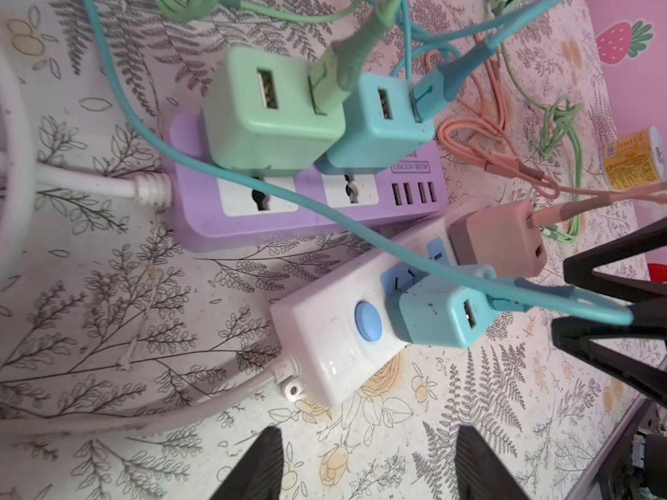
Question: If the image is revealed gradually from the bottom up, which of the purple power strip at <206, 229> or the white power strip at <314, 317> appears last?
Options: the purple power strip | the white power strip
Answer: the purple power strip

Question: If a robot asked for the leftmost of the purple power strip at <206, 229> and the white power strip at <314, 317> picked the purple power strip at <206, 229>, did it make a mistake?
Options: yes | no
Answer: no

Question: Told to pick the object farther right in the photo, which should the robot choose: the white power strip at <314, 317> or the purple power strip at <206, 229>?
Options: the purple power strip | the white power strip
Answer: the white power strip

